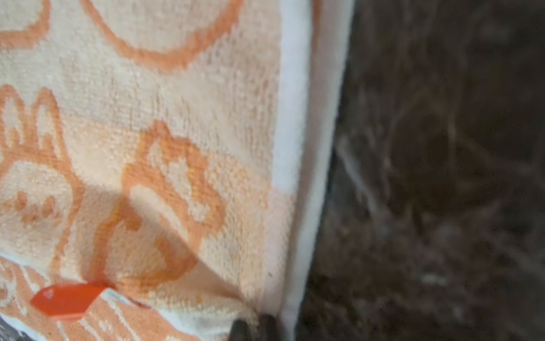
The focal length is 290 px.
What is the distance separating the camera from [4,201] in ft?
0.41

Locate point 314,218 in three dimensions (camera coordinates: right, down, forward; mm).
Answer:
(10, 12, 76)

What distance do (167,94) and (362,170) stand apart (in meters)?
0.05

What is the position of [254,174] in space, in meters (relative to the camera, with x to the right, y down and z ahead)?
(-0.005, 0.001, 0.076)

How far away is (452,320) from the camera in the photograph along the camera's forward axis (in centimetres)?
7.2

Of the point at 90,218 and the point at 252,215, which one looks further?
the point at 90,218

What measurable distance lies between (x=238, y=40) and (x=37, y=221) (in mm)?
118

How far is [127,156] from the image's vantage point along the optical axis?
0.287ft

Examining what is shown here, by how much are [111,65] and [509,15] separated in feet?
0.28

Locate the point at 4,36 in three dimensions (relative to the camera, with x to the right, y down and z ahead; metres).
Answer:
(-0.090, -0.042, 0.090)

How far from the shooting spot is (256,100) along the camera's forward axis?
6.8 cm

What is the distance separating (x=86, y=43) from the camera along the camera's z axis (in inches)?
3.03

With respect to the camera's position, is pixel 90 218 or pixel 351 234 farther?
pixel 90 218

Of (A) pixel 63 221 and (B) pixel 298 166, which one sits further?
(A) pixel 63 221

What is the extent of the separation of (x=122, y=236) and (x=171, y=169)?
1.53 inches

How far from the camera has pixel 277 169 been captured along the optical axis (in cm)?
7.3

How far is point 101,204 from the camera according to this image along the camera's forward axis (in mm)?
101

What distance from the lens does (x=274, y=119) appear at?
68 millimetres

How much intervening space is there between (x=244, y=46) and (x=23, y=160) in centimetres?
10.9

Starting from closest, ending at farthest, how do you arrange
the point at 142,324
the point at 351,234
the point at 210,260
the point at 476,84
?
the point at 476,84 → the point at 351,234 → the point at 210,260 → the point at 142,324

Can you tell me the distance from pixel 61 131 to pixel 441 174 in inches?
4.43

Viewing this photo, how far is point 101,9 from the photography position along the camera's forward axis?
0.07m

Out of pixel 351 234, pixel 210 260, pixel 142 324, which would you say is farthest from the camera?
pixel 142 324
